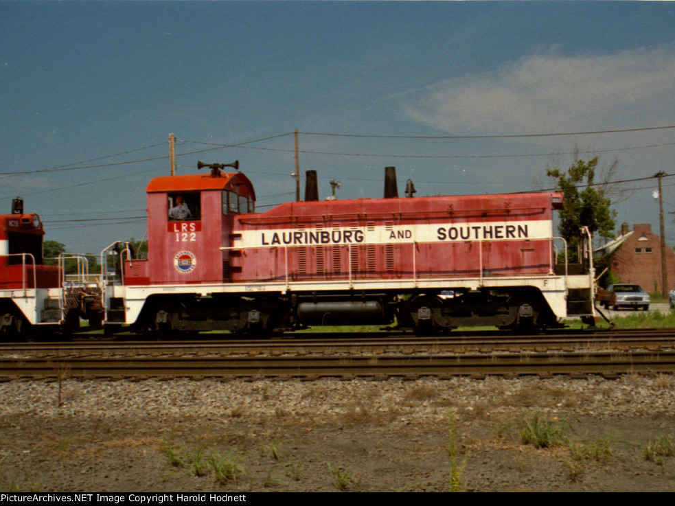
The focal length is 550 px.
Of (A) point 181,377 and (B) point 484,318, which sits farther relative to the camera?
(B) point 484,318

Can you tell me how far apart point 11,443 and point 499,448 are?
485 centimetres

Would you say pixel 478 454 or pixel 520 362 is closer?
pixel 478 454

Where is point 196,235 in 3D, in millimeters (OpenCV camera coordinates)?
(-3240, -409, 12600)

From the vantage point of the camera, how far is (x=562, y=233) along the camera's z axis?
33.3 metres

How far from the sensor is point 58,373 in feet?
27.9

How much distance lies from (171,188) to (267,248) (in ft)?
8.45

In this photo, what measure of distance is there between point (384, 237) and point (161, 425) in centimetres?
764

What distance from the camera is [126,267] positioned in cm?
1284

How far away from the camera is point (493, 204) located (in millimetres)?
12509

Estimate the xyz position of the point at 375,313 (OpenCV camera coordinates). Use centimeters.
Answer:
(85, 134, 1223)

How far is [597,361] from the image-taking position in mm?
8235

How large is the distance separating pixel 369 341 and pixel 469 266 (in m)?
3.02

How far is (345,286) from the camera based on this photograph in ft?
40.3

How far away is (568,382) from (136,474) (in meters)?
5.56

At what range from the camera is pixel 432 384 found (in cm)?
747

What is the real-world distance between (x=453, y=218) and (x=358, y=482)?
9068 mm

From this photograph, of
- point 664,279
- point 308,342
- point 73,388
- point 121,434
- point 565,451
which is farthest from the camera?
point 664,279

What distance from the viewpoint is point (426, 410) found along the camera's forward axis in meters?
6.37

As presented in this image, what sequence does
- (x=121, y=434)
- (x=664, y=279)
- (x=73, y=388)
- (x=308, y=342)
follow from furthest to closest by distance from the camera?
(x=664, y=279), (x=308, y=342), (x=73, y=388), (x=121, y=434)

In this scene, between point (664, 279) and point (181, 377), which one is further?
point (664, 279)

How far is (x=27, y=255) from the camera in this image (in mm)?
13999

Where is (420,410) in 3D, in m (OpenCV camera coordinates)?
(0.96, 1.83, 6.38)
